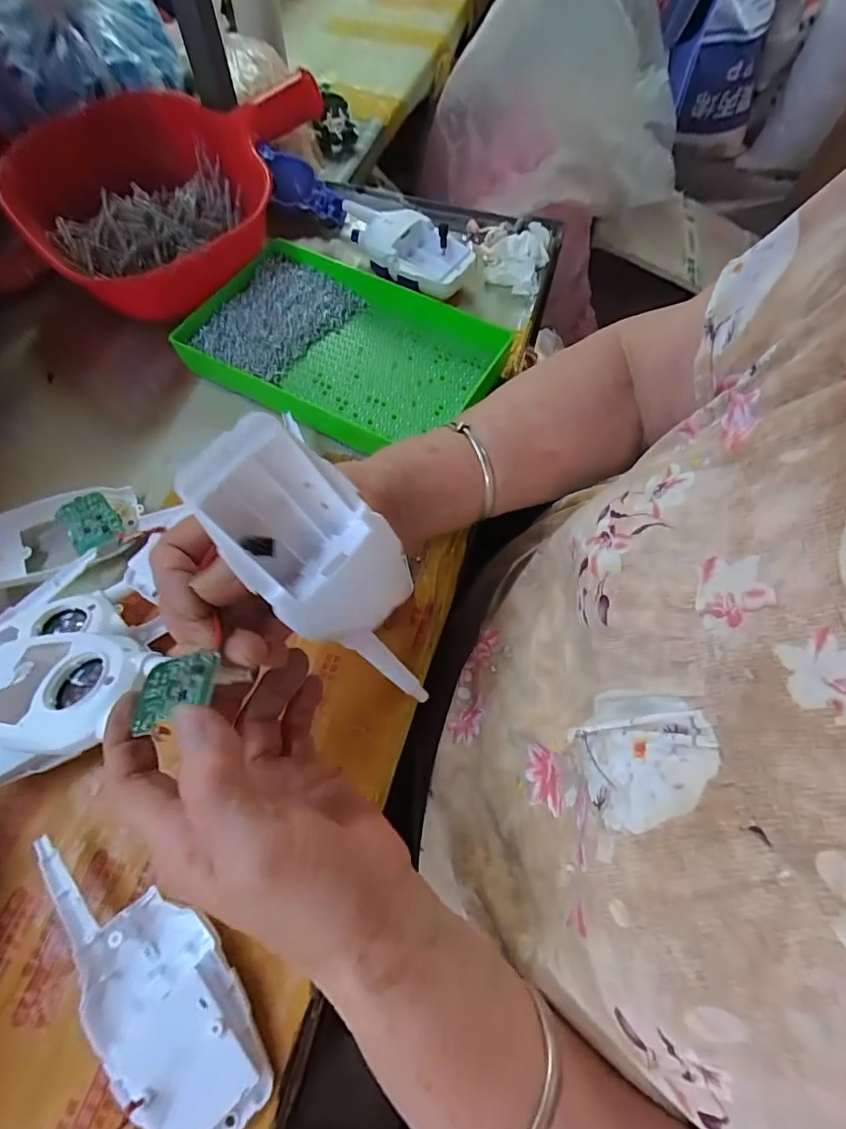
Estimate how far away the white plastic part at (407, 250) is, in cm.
46.7
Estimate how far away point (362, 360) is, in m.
0.399
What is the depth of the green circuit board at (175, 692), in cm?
21.1
